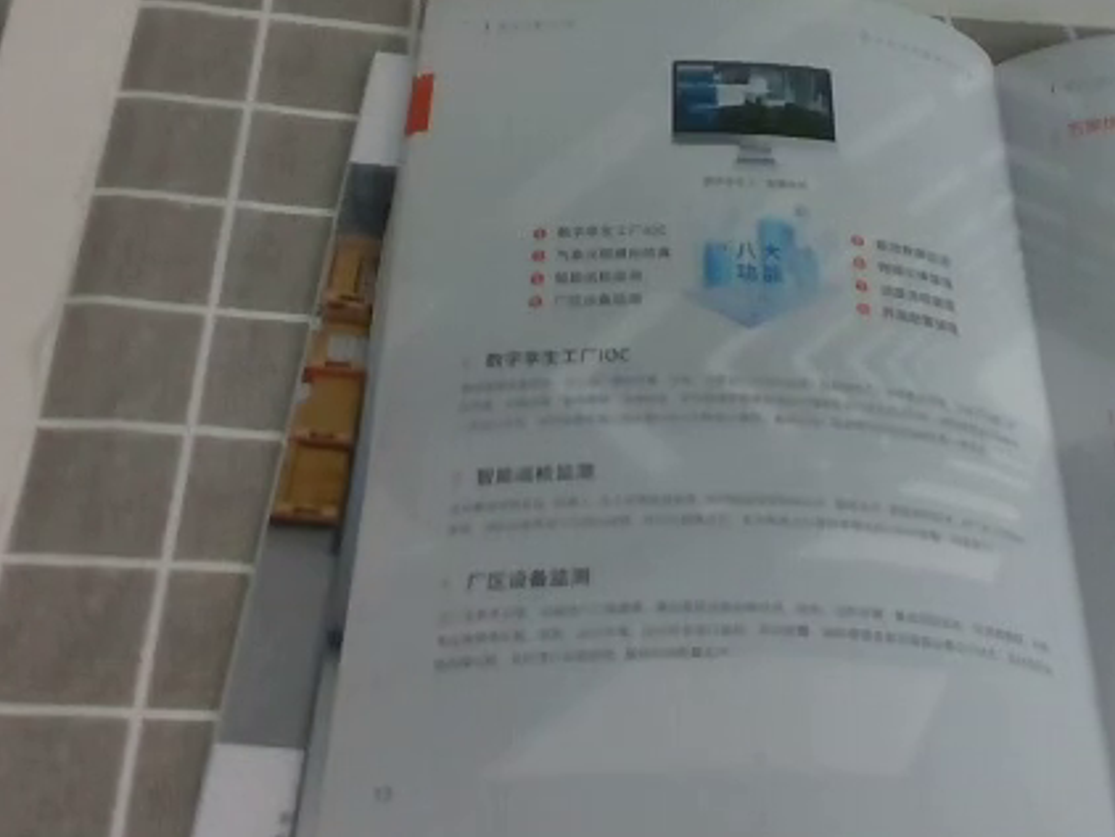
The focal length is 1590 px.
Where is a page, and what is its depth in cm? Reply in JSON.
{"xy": [714, 582], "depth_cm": 41.9}
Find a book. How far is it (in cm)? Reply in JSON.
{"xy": [849, 392], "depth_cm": 46.0}
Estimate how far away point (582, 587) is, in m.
0.418
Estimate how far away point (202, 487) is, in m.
0.442
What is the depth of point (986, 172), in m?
0.540
